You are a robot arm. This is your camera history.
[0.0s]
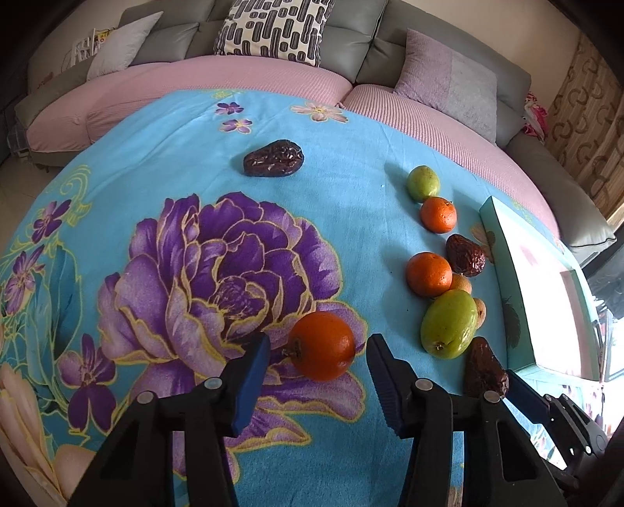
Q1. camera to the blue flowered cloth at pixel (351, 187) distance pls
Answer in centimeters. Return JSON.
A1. {"value_cm": 22}

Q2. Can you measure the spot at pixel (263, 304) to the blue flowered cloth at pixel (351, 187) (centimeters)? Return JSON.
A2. {"value_cm": 14}

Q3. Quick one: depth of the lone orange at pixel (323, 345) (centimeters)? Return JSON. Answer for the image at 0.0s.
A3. {"value_cm": 11}

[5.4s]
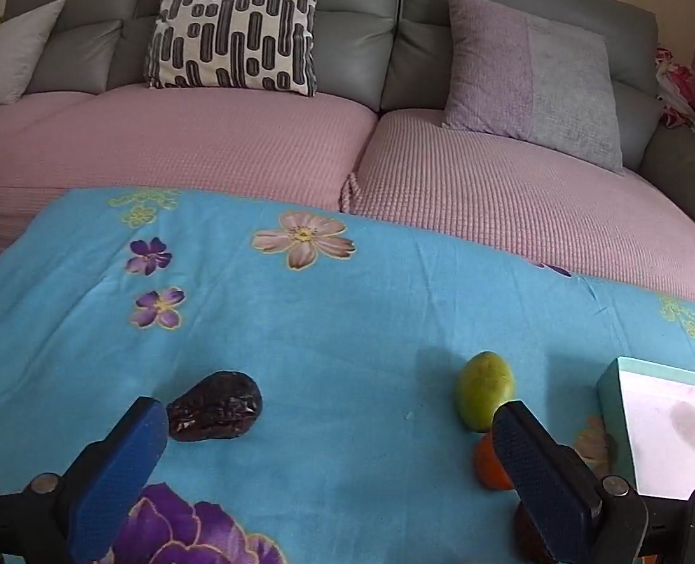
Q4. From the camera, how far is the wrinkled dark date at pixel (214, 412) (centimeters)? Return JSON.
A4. {"value_cm": 19}

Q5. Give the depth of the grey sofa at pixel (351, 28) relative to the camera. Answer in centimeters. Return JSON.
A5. {"value_cm": 78}

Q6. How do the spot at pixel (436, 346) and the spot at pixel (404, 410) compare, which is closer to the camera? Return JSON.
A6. {"value": "spot at pixel (404, 410)"}

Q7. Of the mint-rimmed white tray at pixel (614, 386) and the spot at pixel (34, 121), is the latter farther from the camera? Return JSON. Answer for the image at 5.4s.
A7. {"value": true}

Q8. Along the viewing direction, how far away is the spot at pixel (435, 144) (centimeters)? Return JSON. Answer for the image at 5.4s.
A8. {"value_cm": 58}

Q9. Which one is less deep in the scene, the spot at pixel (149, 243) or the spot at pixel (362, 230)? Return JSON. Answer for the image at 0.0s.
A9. {"value": "spot at pixel (149, 243)"}

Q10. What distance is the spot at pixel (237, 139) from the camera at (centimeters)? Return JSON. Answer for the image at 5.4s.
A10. {"value_cm": 51}

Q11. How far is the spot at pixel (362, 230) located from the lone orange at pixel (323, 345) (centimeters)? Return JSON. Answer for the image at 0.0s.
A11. {"value_cm": 11}

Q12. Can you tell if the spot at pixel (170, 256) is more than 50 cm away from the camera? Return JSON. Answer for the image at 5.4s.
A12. {"value": false}

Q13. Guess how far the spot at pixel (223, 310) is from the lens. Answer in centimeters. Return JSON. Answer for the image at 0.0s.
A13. {"value_cm": 13}

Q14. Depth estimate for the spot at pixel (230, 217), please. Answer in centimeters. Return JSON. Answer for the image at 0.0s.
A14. {"value_cm": 16}

